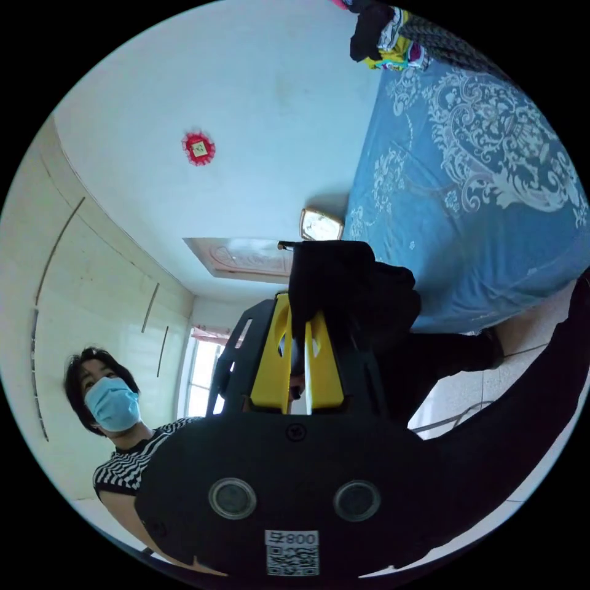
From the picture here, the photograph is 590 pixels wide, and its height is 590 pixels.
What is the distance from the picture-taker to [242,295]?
12.735 feet

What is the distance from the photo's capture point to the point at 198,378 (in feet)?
12.876

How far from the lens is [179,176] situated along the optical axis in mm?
1110

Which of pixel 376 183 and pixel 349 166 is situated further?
pixel 349 166

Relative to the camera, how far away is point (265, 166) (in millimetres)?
1092

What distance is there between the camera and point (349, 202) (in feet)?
4.060

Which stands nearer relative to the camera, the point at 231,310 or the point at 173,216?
the point at 173,216

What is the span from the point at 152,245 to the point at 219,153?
220.6cm

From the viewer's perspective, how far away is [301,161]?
1033mm

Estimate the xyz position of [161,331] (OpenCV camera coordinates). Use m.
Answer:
(-3.041, 0.709, 3.141)

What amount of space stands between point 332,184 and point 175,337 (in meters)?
4.539

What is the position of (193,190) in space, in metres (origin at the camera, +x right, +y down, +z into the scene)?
(-0.996, -1.050, 1.288)

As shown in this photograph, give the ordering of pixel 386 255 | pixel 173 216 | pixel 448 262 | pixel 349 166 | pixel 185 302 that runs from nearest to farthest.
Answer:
pixel 448 262
pixel 386 255
pixel 349 166
pixel 173 216
pixel 185 302

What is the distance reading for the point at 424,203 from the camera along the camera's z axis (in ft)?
1.225

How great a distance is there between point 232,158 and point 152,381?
433.9 cm

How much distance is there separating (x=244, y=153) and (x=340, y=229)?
1.020 metres

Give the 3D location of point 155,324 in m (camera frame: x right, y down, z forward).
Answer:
(-3.015, 0.514, 2.910)

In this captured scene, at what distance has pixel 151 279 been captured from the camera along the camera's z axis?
2.677 meters

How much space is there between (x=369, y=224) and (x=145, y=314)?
3.866 m

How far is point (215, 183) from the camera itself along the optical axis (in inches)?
48.74

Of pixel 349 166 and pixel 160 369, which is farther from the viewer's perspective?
pixel 160 369

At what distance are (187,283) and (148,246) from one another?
147.7 centimetres

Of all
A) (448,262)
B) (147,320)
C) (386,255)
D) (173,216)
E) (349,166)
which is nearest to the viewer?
(448,262)
